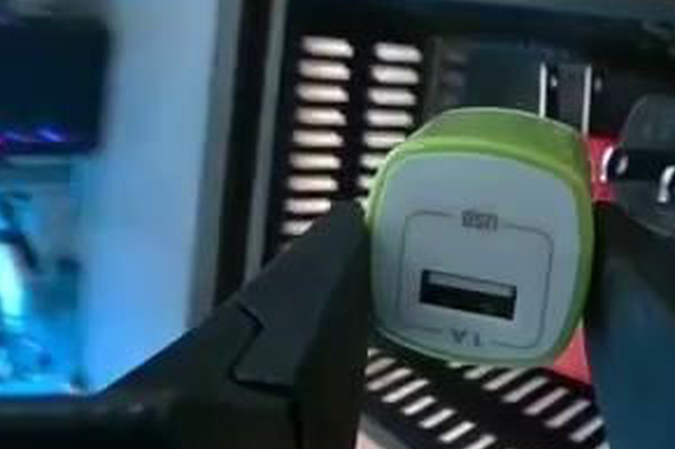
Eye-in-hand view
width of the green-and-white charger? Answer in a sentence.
That'd be about 28 mm.

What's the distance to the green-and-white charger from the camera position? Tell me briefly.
Close to 93 mm.

